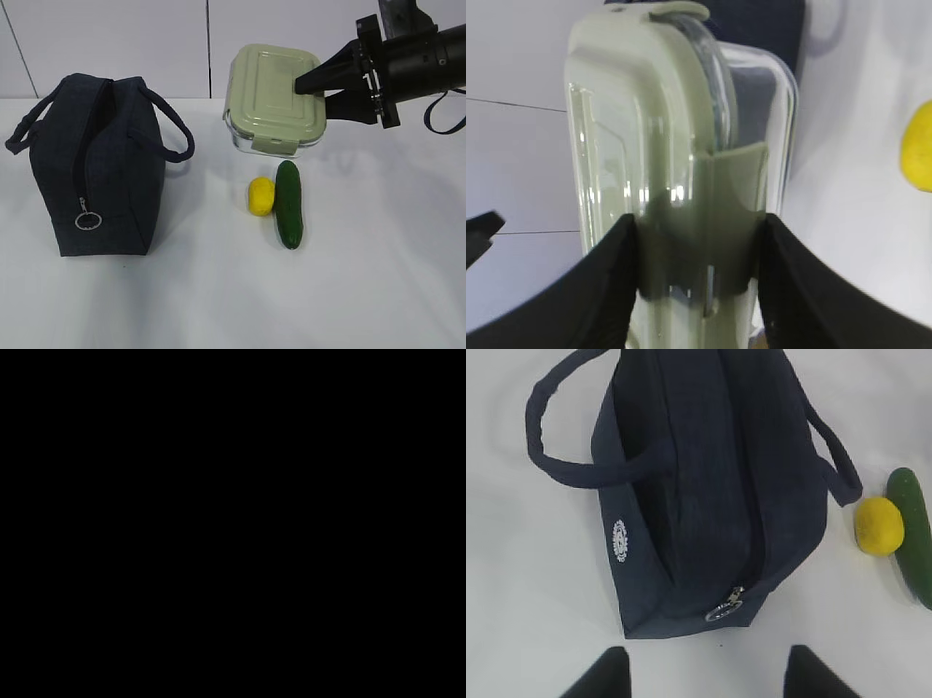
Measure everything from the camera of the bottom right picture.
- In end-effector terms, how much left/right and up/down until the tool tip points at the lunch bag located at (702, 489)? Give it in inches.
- left: 0.1 inches and up: 0.4 inches
